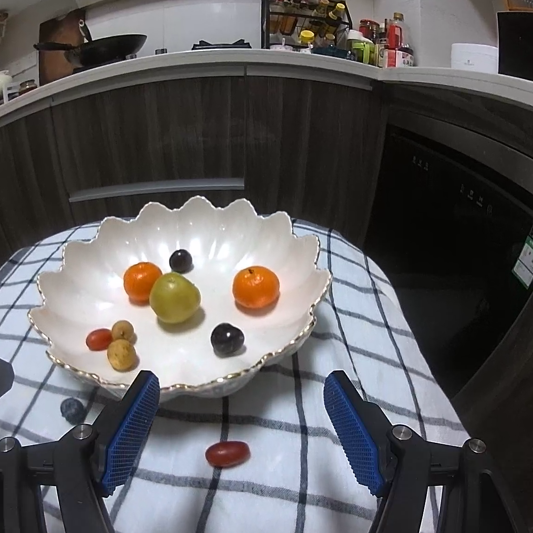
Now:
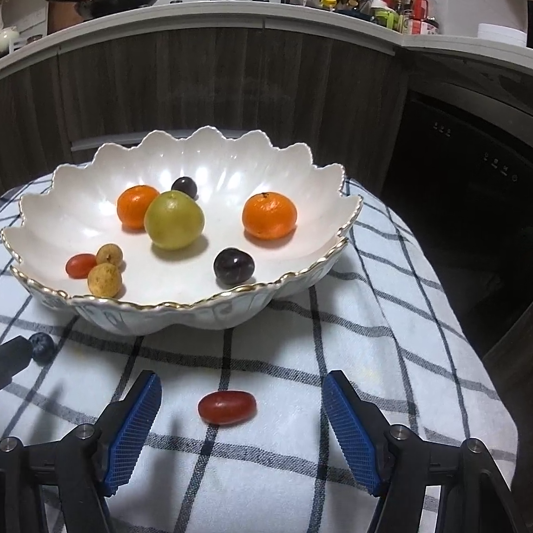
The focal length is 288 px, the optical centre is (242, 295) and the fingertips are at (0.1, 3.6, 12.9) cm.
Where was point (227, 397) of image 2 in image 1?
[227, 446]
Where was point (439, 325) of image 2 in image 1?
[406, 371]
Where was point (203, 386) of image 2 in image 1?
[208, 438]
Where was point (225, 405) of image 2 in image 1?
[225, 452]
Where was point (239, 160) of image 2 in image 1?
[227, 231]
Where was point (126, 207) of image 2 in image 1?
[132, 284]
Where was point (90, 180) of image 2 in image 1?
[97, 254]
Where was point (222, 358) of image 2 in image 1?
[222, 414]
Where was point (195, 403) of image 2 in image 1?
[203, 451]
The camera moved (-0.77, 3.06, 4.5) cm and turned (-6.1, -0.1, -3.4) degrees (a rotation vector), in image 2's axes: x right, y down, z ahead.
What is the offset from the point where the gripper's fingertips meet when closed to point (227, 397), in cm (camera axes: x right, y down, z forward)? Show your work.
In image 1: (227, 446)
Lens distortion: too large to triangulate
Depth by eye ≈ 14.0 cm
Right of the camera ≈ -0.8 cm
Down from the camera ≈ 5.2 cm
Offset = (right, down, depth) − fingertips = (-0.8, 5.2, 14.0) − (0.1, 3.6, 12.9) = (-0.9, 1.6, 1.1) cm
Between the fingers? maybe
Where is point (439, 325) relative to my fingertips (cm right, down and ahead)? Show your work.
In image 1: (406, 371)
Lens distortion: too large to triangulate
Depth by eye ≈ 18.6 cm
Right of the camera ≈ 15.5 cm
Down from the camera ≈ 2.3 cm
Offset = (right, down, depth) − fingertips = (15.5, 2.3, 18.6) − (0.1, 3.6, 12.9) = (15.4, -1.3, 5.7) cm
Between the fingers? no
